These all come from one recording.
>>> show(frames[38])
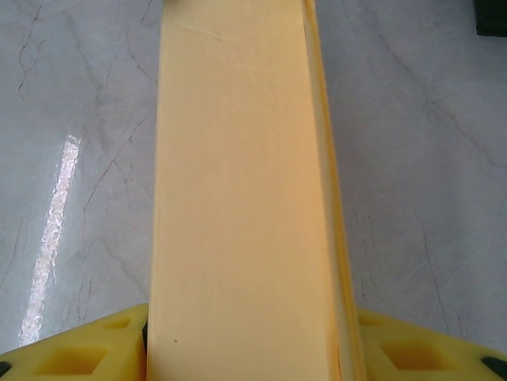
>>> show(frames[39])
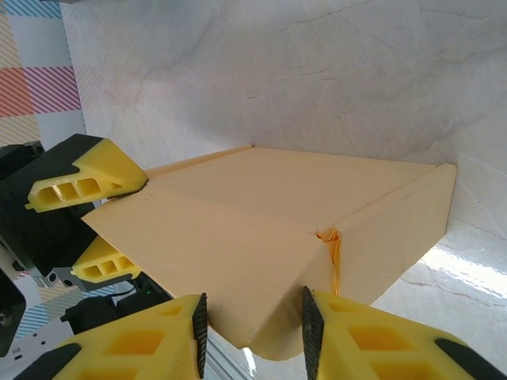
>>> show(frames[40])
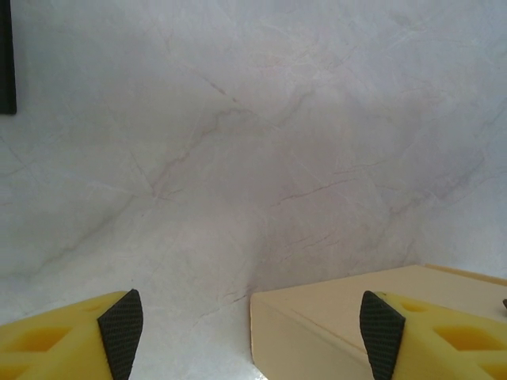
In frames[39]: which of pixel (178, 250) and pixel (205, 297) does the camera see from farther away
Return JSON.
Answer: {"value": "pixel (178, 250)"}
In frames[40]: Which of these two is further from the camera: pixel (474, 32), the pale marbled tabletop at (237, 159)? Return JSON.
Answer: {"value": "pixel (474, 32)"}
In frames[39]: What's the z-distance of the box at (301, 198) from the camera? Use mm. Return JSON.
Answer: {"value_mm": 137}
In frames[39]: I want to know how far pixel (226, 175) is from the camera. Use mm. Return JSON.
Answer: {"value_mm": 186}
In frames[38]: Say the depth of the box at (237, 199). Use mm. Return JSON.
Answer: {"value_mm": 79}
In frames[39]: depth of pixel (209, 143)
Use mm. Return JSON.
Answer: {"value_mm": 312}
